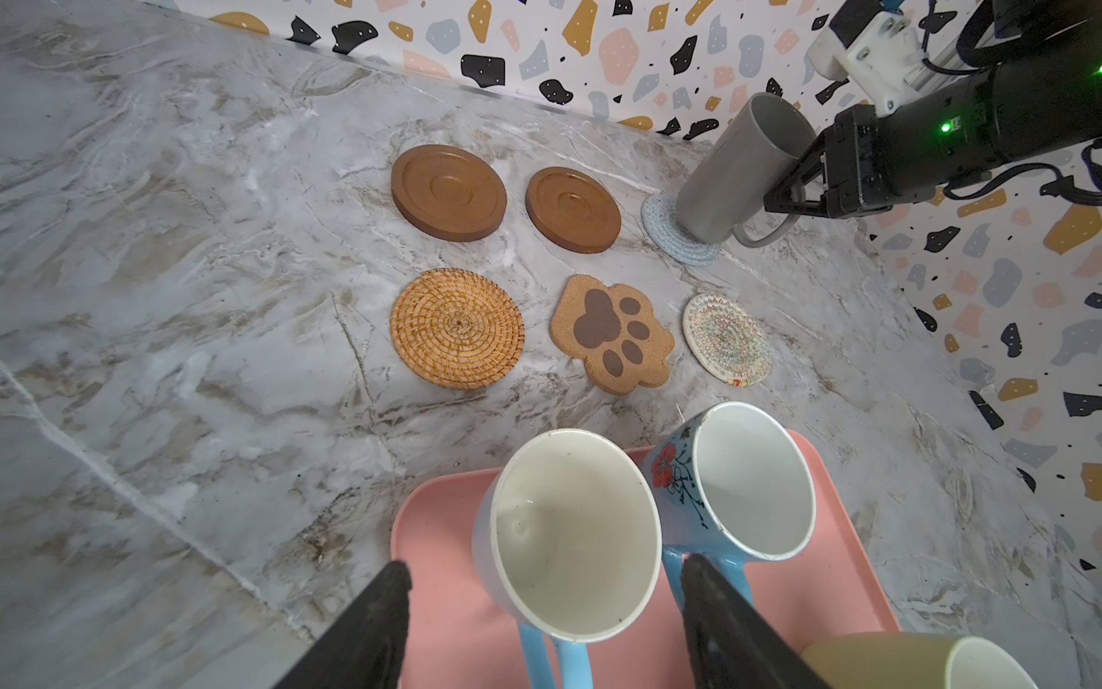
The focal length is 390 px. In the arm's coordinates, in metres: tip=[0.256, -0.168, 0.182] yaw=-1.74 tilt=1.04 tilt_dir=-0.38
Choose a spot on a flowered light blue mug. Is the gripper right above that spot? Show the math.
Flowered light blue mug: at (729, 475)
Going straight down, the gripper lands at: (450, 593)
Gap right in the image ~ 0.169 m
Gap up in the image ~ 0.063 m
Image right, in the arm's axes = (cos(yaw), sin(yaw)) = (cos(-1.74), sin(-1.74)) = (-0.168, -0.986)
Image up, in the arm's axes = (-sin(yaw), cos(yaw)) = (0.986, -0.168)
Move = gap right * image right + gap up * image up = 0.169 * (-0.168, -0.986) + 0.063 * (0.986, -0.168) = (0.034, -0.177) m
New position = tip + move = (0.256, -0.168) + (0.034, -0.177) = (0.290, -0.345) m
Distance to move = sqrt(0.034**2 + (-0.177)**2) = 0.180 m
Lined up (within 0.02 m)? 0.180 >= 0.02, so no
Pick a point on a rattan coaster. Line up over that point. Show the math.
Rattan coaster: at (457, 326)
Going straight down, the gripper lands at: (450, 593)
Gap right in the image ~ -0.016 m
Gap up in the image ~ 0.174 m
Image right, in the arm's axes = (cos(yaw), sin(yaw)) = (cos(-1.74), sin(-1.74)) = (-0.168, -0.986)
Image up, in the arm's axes = (-sin(yaw), cos(yaw)) = (0.986, -0.168)
Move = gap right * image right + gap up * image up = -0.016 * (-0.168, -0.986) + 0.174 * (0.986, -0.168) = (0.174, -0.013) m
New position = tip + move = (0.256, -0.168) + (0.174, -0.013) = (0.430, -0.181) m
Distance to move = sqrt(0.174**2 + (-0.013)**2) = 0.174 m
Lined up before the move (within 0.02 m)? 0.174 >= 0.02, so no
